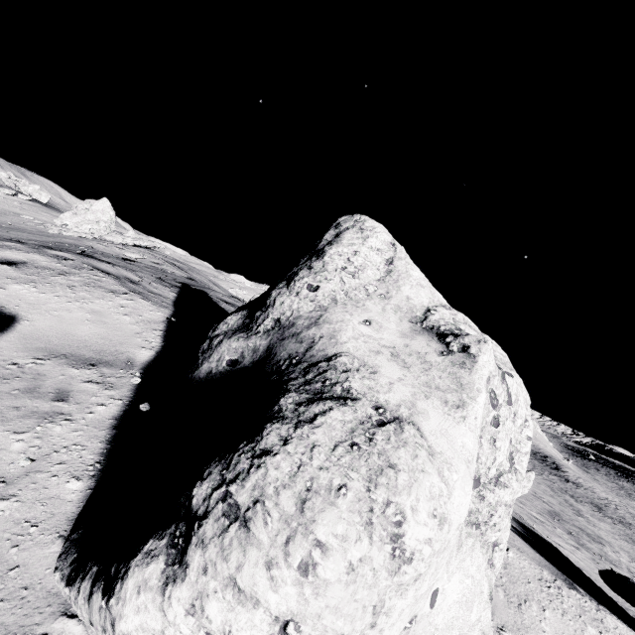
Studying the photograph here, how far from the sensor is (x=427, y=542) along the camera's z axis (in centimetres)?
112

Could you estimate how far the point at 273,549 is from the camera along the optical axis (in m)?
1.05

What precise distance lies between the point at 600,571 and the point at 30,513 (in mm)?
9128

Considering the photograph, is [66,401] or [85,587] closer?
[85,587]

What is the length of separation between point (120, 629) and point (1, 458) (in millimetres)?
1781

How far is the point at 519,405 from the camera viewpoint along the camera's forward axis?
1.93 meters

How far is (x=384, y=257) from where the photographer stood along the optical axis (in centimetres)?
254

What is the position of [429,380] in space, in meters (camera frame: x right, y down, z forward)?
(0.60, 0.34, 1.70)

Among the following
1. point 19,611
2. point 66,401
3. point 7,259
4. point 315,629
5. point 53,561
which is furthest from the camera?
point 7,259

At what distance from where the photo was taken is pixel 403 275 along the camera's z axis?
2438 millimetres

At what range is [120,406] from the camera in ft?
10.2

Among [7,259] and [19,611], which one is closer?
[19,611]

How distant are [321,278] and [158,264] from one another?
1714 cm

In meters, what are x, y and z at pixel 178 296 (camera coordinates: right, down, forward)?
(-3.28, -0.50, 7.46)

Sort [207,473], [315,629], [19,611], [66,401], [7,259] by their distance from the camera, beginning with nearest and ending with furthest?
[315,629]
[207,473]
[19,611]
[66,401]
[7,259]

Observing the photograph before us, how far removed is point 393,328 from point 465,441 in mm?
844

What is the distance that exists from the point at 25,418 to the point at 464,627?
3.35m

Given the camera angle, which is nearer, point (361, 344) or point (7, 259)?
point (361, 344)

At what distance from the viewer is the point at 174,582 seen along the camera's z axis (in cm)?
113

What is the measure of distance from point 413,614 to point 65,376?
11.9 ft

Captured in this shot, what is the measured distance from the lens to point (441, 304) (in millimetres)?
2373

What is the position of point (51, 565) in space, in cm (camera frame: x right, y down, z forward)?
(-140, 130, 167)

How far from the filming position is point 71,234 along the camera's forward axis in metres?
17.8
